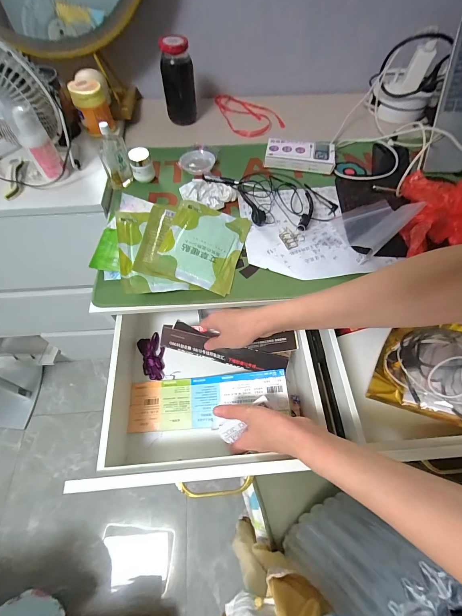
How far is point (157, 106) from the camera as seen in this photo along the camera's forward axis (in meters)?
0.701

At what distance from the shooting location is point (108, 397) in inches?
16.09

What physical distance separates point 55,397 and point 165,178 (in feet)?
3.262

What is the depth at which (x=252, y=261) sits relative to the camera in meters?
0.440

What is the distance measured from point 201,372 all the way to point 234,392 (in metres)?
0.075

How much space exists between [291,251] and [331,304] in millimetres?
165

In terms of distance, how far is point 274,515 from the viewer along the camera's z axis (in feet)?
1.730

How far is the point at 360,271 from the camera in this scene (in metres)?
0.426

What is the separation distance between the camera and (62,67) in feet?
1.914

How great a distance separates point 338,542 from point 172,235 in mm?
477

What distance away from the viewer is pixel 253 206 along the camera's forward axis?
469 millimetres

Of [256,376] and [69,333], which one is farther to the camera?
[69,333]

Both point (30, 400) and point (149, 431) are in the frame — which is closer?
point (149, 431)

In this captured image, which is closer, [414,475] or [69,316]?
[414,475]

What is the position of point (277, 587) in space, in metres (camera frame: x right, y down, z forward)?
(0.060, 0.364, 0.360)

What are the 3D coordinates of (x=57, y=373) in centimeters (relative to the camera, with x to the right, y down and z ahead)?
(-72.0, 27.1, 113.2)

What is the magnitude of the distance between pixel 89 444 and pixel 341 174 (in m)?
1.157

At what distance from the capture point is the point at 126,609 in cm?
78.5

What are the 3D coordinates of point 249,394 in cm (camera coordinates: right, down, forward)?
(2.8, 13.2, 42.4)

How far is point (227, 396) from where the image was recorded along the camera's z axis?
0.436 m

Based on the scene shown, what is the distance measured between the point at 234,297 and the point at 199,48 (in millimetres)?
574

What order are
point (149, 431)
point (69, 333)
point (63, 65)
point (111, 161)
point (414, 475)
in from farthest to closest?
point (69, 333)
point (63, 65)
point (111, 161)
point (149, 431)
point (414, 475)

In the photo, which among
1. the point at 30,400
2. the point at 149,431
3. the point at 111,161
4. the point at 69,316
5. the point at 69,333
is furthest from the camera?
the point at 30,400
